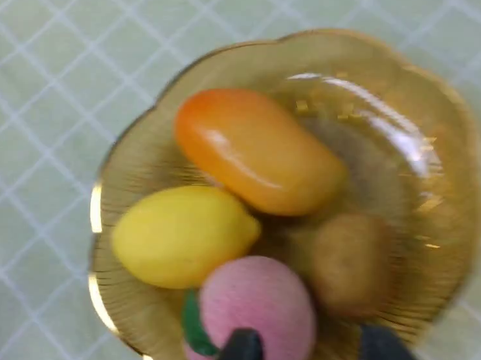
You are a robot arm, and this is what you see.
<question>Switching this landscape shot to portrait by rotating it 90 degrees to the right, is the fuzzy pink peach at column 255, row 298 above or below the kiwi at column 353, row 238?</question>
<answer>above</answer>
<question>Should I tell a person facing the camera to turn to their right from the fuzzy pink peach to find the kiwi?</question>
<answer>no</answer>
